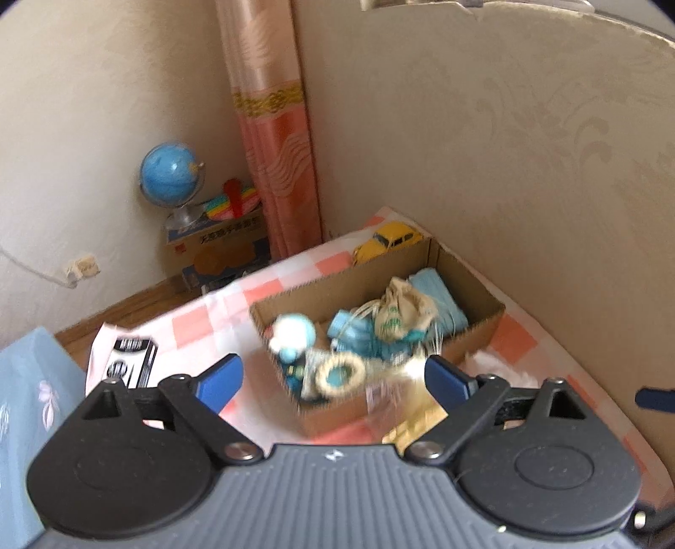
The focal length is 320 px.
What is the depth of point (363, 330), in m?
0.322
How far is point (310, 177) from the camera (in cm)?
83.0
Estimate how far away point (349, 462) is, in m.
0.057
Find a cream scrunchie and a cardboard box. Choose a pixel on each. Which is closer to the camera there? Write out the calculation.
Cream scrunchie: at (350, 361), depth ≈ 28.0 cm
Cardboard box: at (209, 250), depth ≈ 97.7 cm
Comparison: 28.0 < 97.7
Closer to the camera: cream scrunchie
